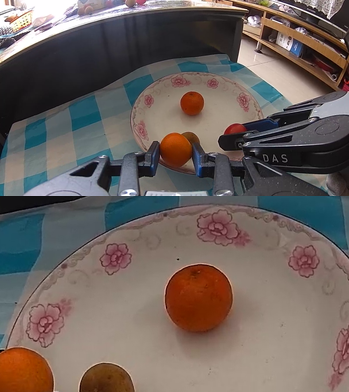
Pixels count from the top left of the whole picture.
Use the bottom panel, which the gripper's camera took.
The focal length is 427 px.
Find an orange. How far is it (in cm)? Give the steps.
Location: (198, 297)
Opposite edges: (199, 264), (199, 333)
Size in the image = 333 - 264 = 69 px
Real size ~ 3.6 cm
Depth = focal length * real size / size in the image = 427 * 3.6 / 69 = 22.3 cm
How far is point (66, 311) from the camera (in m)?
0.243
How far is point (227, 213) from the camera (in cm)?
25.3
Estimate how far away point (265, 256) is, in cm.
24.4
